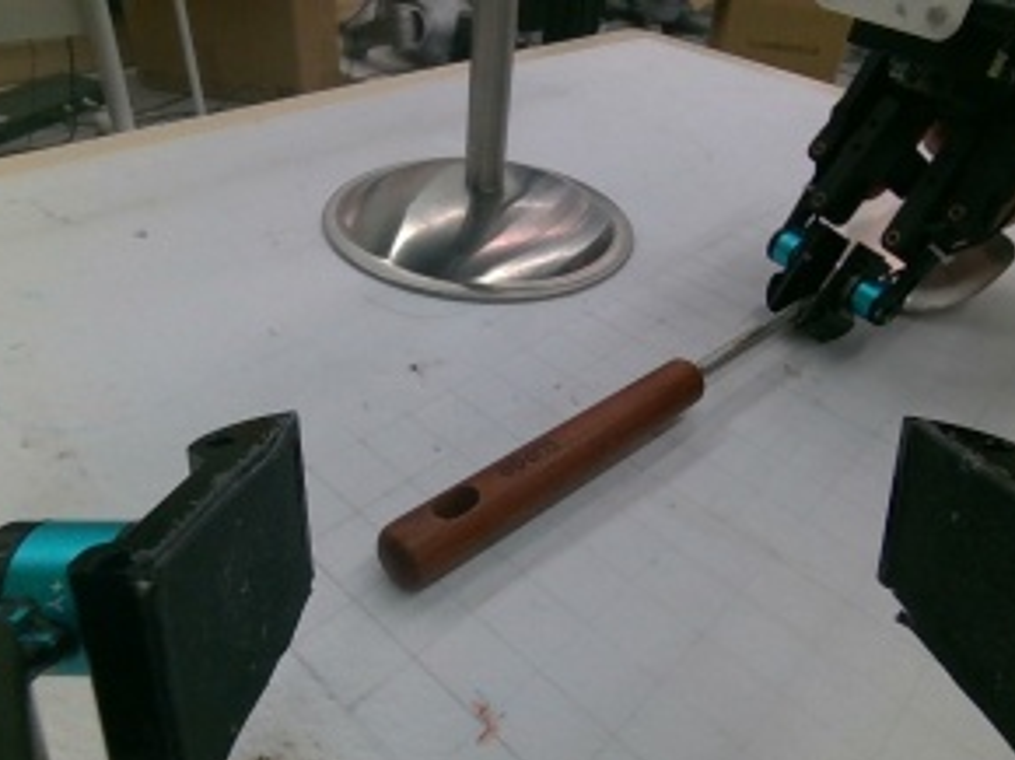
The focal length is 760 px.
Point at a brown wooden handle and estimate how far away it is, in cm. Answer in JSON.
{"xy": [540, 471], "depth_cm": 22.4}
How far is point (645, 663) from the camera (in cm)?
19.4
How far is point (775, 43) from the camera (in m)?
2.189
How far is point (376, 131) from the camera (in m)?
0.457
